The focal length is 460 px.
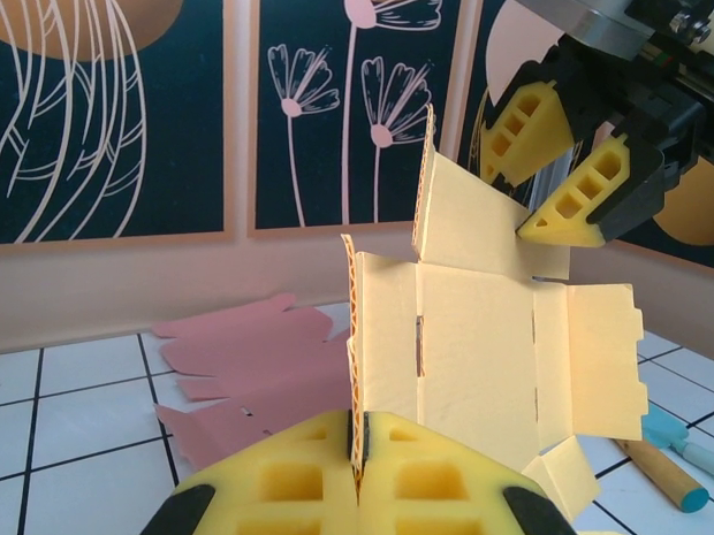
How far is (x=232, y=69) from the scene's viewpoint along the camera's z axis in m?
0.548

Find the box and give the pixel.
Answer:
[481,348]

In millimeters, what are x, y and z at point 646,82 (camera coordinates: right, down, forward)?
(121, -78, 190)

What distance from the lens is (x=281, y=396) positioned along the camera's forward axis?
0.463 metres

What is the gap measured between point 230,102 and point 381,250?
325mm

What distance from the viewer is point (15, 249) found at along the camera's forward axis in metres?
0.496

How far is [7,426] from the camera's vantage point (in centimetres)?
38.9

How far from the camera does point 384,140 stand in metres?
0.688

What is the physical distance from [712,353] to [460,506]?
31.50 inches

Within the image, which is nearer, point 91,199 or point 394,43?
point 91,199

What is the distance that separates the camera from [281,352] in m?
0.542

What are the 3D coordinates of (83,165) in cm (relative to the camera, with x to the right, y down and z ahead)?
(-30.6, -11.5, 50.3)

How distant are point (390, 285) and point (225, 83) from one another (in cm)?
50.3

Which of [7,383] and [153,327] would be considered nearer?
[7,383]

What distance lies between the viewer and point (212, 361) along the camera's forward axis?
508 millimetres

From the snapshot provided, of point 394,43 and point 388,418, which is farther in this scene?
point 394,43

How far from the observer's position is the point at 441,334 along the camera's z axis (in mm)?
158

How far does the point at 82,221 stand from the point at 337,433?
54.7cm
